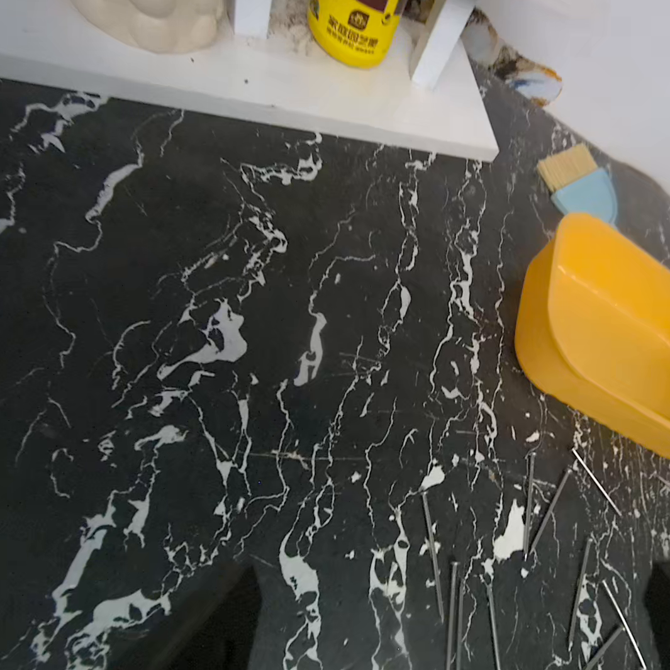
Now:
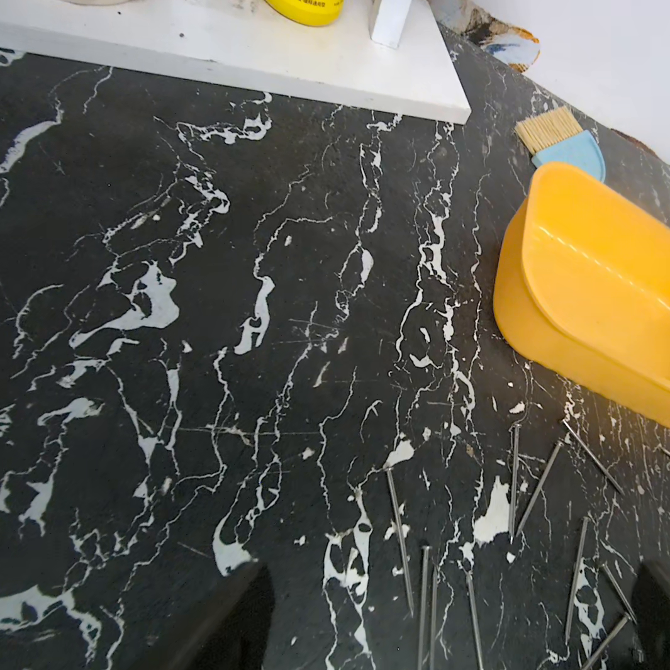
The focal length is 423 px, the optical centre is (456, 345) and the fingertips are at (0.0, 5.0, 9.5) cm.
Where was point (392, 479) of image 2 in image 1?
[426, 501]
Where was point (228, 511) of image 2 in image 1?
[290, 528]
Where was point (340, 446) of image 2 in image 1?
[382, 471]
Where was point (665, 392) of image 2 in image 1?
[663, 429]
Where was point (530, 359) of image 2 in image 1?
[545, 392]
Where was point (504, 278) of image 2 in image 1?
[526, 317]
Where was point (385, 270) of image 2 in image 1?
[421, 307]
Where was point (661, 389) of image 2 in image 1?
[660, 427]
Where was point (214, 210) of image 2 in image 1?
[274, 249]
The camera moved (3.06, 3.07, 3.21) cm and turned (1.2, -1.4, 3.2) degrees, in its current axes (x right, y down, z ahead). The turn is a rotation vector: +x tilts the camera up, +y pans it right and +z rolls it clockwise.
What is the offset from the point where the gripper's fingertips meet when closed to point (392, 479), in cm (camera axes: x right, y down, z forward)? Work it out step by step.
Match in image 1: (426, 501)
Lens distortion: small
With the camera's turn undone = (426, 501) rotated by (-1.2, 1.4, -3.2) degrees = (445, 512)
Disparity in x = 445 − 392 = 53 px
Pixels from centre = 445 − 456 = -11 px
Depth = (focal length × move right − pixels from centre × move ahead) / disparity = (423 × 3.06 − (-11) × 3.21) / 53 = (1294.38 − (-35.31)) / 53 = 1329.69 / 53 = 25.1 cm
Right of the camera ≈ -3.8 cm
Down from the camera ≈ 7.5 cm
Offset = (right, down, depth) − fingertips = (-3.8, 7.5, 25.1) − (0.0, 5.0, 9.5) = (-3.8, 2.5, 15.6) cm
Between the fingers? no
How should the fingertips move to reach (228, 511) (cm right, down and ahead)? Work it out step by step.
Match in image 1: (290, 528)
Lens distortion: small
With the camera's turn undone = (290, 528) rotated by (-1.2, 1.4, -3.2) degrees = (311, 546)
Disparity in x = 311 − 228 = 83 px
Pixels from centre = 311 − 456 = -145 px
Depth = (focal length × move right − pixels from centre × move ahead) / disparity = (423 × 3.06 − (-145) × 3.21) / 83 = (1294.38 − (-465.45)) / 83 = 1759.83 / 83 = 21.2 cm
Right of the camera ≈ -11.5 cm
Down from the camera ≈ 7.8 cm
Offset = (right, down, depth) − fingertips = (-11.5, 7.8, 21.2) − (0.0, 5.0, 9.5) = (-11.5, 2.8, 11.7) cm
Between the fingers? no
